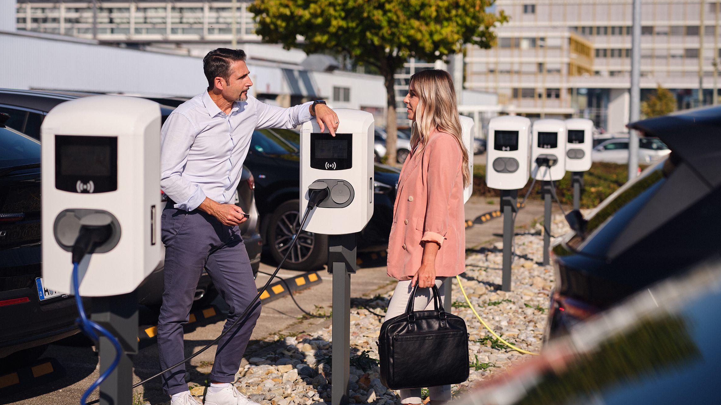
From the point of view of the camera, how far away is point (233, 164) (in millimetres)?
3933

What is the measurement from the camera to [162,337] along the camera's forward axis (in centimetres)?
380

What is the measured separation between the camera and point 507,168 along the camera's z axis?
7727 millimetres

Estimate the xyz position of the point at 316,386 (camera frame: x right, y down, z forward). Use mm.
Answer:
(-276, 1157, 4610)

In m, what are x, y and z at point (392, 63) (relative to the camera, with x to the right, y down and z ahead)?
(1.05, -4.59, 24.28)

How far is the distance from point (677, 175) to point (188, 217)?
244cm

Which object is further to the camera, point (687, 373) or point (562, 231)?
point (562, 231)

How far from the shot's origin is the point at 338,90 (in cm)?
4554

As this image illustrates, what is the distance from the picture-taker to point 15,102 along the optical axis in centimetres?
565

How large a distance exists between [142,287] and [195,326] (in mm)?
1152

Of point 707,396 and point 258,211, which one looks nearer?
point 707,396

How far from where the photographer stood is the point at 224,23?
69.0 meters

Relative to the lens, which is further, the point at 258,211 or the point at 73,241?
the point at 258,211

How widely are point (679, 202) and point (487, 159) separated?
19.7 ft

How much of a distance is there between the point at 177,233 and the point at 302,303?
10.5 feet

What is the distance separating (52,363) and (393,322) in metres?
2.66

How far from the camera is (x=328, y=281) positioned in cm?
787

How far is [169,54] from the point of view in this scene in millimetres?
29358

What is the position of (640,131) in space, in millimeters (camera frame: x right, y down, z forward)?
(906, -231, 2394)

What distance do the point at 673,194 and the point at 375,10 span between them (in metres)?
20.6

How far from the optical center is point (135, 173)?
2359 mm

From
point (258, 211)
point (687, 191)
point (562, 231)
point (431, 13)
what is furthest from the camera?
point (431, 13)

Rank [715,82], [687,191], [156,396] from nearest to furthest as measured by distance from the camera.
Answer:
[687,191] < [156,396] < [715,82]
